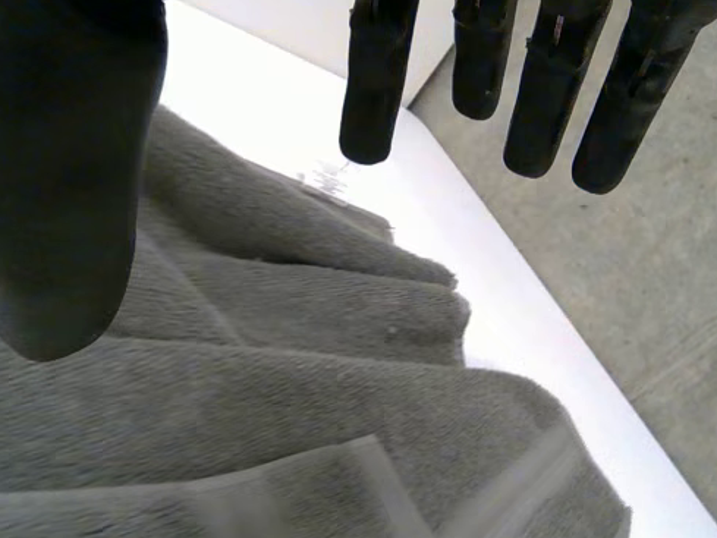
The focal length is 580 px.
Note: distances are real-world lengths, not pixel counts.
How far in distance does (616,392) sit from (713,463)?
111 mm

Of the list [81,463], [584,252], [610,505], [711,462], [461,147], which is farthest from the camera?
[461,147]

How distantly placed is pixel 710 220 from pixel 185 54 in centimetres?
55.9

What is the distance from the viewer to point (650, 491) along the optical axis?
0.491 m

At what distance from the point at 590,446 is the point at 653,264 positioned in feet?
0.783

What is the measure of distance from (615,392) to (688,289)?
0.131 meters

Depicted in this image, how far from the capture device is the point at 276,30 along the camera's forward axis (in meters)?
0.767

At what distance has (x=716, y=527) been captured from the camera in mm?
522

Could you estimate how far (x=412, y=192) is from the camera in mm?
667

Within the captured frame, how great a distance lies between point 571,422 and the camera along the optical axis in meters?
0.470

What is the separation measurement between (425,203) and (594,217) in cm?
20.3

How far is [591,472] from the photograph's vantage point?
43.5cm

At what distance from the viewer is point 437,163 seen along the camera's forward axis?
0.818 m

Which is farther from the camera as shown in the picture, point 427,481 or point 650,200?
point 650,200

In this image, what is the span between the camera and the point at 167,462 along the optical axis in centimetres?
22.3

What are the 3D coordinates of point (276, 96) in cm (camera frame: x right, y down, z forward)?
(-9.0, -19.0, 64.4)

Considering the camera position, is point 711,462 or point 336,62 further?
point 336,62

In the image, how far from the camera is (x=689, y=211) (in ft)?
1.952

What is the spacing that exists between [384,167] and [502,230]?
0.202 metres

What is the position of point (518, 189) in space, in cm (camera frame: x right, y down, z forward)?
(21.4, -10.6, 77.0)

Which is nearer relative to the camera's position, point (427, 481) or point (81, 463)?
point (81, 463)

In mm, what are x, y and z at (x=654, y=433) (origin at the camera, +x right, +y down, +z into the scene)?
(309, 171, 585)

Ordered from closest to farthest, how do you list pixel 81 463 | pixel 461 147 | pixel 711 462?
pixel 81 463 < pixel 711 462 < pixel 461 147
